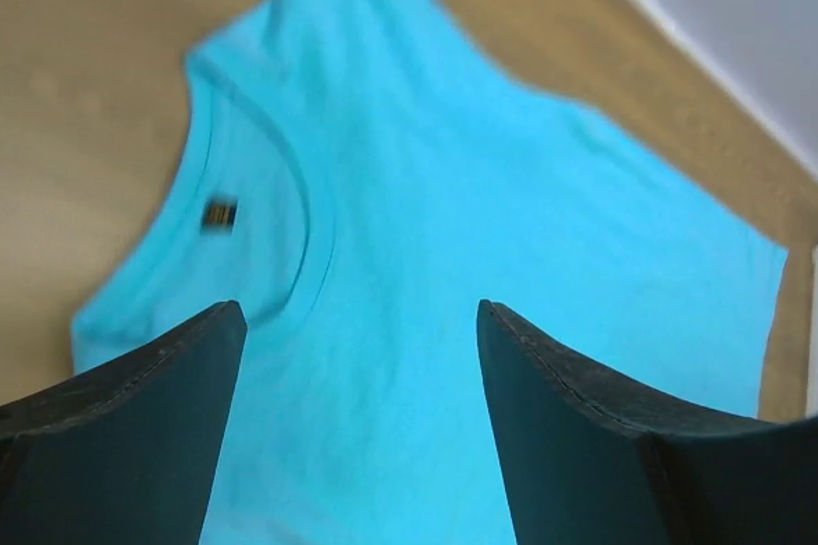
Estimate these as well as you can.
Which word, right or left, makes 'the small dark label at column 220, row 210 is not to the ___ of the gripper' true from the camera's view? right
Which edge of the photo, left or right, is the small dark label at column 220, row 210 farther from? right
